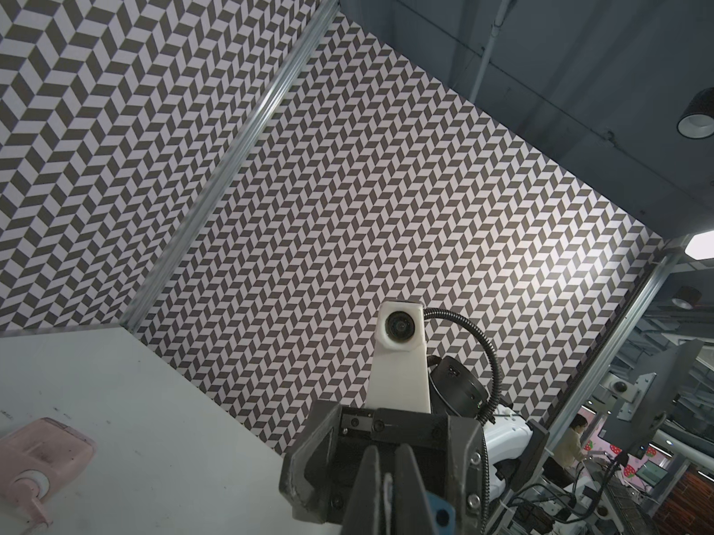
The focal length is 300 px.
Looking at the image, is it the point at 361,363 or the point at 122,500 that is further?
the point at 361,363

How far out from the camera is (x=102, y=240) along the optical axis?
0.658m

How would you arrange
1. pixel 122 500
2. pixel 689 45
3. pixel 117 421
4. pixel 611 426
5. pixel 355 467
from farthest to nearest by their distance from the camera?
pixel 689 45 > pixel 611 426 > pixel 117 421 > pixel 122 500 > pixel 355 467

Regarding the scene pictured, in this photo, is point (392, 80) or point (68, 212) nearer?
point (68, 212)

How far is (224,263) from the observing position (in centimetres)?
82.4

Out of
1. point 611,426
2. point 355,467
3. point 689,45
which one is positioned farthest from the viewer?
point 689,45

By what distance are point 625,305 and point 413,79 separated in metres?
0.740

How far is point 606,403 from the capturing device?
63.0 centimetres

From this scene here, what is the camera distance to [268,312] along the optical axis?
31.41 inches

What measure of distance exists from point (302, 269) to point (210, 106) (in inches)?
15.16

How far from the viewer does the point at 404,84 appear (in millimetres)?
798

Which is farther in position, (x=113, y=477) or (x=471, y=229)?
(x=471, y=229)

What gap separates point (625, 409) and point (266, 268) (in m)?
0.909

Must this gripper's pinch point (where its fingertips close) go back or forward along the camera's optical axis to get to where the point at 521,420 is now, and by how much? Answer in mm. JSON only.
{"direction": "forward", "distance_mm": 352}

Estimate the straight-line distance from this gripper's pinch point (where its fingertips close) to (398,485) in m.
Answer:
0.020

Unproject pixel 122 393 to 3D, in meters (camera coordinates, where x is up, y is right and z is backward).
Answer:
(-0.227, -0.442, -0.587)

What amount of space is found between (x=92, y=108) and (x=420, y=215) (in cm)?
63.8

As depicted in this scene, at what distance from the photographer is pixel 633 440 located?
515 millimetres

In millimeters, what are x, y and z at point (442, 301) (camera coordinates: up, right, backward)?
(-83, 221, -740)

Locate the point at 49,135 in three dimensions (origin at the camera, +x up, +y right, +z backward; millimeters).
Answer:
(181, -455, -507)

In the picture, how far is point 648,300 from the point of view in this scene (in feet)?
2.119

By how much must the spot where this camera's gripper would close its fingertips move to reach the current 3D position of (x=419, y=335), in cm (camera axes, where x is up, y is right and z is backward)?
(1.2, 3.9, -12.0)

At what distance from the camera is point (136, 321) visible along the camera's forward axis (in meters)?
0.814

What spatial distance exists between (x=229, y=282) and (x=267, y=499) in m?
0.483

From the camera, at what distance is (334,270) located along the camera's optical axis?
2.577 ft

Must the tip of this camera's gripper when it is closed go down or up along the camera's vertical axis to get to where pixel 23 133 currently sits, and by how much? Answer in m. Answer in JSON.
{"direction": "up", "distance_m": 0.232}
